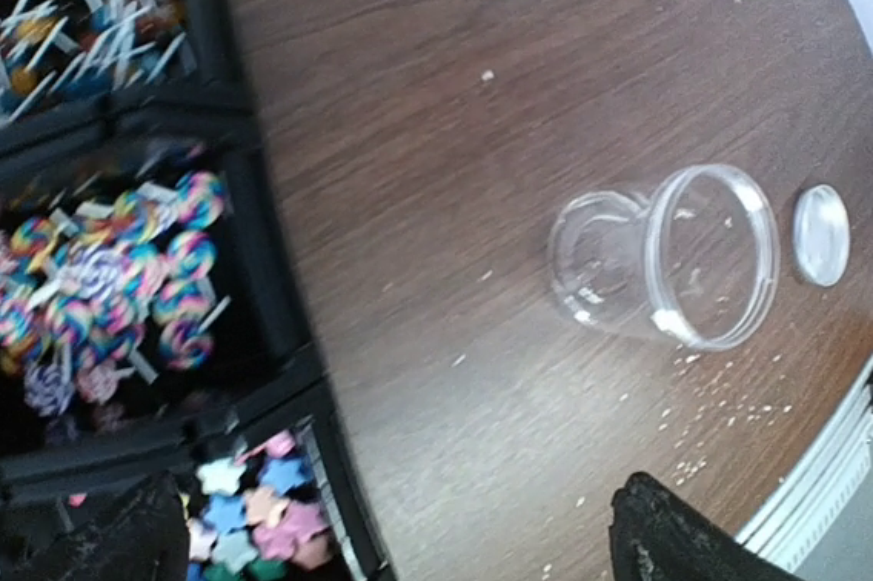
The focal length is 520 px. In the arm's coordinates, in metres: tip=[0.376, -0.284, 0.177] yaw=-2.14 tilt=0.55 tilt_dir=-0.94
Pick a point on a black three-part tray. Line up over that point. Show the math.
Black three-part tray: at (6, 475)
Spot straight below the gripper: (334, 385)
Error right in the picture ≈ -0.136 m
Error up in the picture ≈ -0.032 m
Picture right, in the arm's axes = (cos(yaw), sin(yaw)) = (cos(-2.14), sin(-2.14)) = (-0.539, -0.842)
Picture up, in the arm's axes = (-sin(yaw), cos(yaw)) = (0.842, -0.539)
Move = error right × picture right + error up × picture up = -0.136 × (-0.539, -0.842) + (-0.032) × (0.842, -0.539) = (0.046, 0.132) m
Target = tip + move = (0.376, -0.284) + (0.046, 0.132) = (0.422, -0.152) m
Distance to move = √(0.046² + 0.132²) = 0.140 m
Lined up to begin with (within 0.02 m)? 0.140 ≥ 0.02, so no
